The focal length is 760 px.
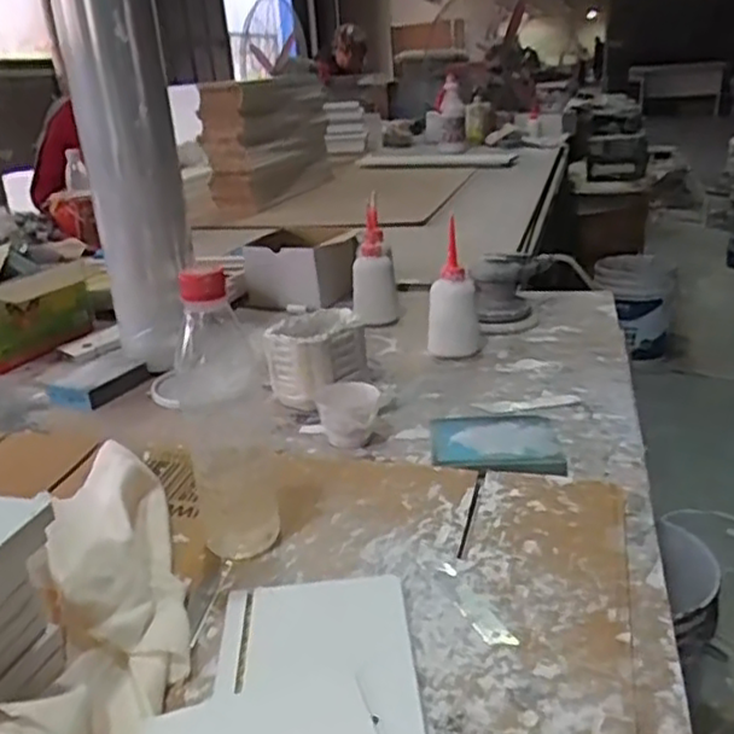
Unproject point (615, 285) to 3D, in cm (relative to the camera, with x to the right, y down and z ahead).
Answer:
(89.1, -29.3, 272.0)

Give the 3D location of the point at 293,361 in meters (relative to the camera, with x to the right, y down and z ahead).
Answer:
(-0.077, -0.006, 0.802)

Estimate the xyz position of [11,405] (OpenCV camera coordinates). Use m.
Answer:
(-0.428, 0.046, 0.911)

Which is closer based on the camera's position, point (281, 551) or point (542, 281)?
point (281, 551)

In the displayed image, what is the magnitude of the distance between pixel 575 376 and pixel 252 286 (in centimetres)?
53.6

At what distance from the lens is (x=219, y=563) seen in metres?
0.579

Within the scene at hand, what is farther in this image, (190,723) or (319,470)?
(319,470)

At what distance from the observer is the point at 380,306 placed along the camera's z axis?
1.086 metres

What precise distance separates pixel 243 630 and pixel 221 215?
65.05 inches

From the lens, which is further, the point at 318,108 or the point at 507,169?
the point at 507,169

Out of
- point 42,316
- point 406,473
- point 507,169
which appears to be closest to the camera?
point 406,473

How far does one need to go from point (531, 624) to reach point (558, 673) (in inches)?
1.69

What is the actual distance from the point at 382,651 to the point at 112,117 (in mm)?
661

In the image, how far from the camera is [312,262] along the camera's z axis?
1.123 meters

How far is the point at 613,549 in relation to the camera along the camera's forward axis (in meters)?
0.561

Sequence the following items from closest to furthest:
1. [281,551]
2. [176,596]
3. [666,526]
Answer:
1. [176,596]
2. [281,551]
3. [666,526]

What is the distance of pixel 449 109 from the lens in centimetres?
274.4

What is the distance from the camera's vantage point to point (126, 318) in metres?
0.946

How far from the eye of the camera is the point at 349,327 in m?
0.842

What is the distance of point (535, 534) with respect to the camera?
0.581 meters

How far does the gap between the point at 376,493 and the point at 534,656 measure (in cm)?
21.3

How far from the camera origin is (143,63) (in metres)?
0.831

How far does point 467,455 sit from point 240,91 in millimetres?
1380
